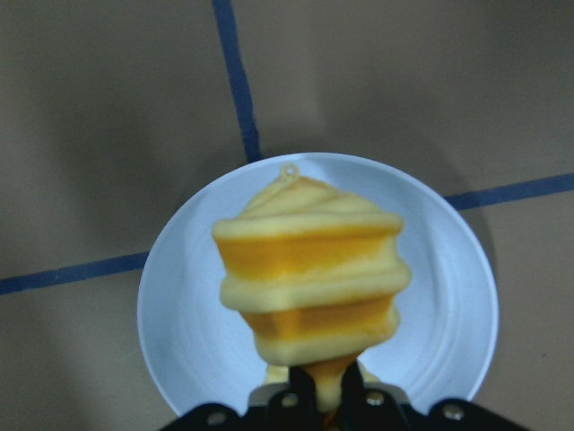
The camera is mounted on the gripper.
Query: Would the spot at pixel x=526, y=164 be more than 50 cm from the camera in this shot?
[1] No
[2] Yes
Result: [1]
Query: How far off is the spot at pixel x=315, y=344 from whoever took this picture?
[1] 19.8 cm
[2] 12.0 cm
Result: [2]
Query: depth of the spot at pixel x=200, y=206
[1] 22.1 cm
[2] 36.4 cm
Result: [1]
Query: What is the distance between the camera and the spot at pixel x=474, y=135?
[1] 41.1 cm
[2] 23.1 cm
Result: [2]
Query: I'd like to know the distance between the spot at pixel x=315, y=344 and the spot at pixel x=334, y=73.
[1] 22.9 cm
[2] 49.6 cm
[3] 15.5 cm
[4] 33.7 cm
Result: [3]
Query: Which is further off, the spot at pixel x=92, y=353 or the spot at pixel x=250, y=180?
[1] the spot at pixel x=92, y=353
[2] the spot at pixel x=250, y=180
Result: [1]
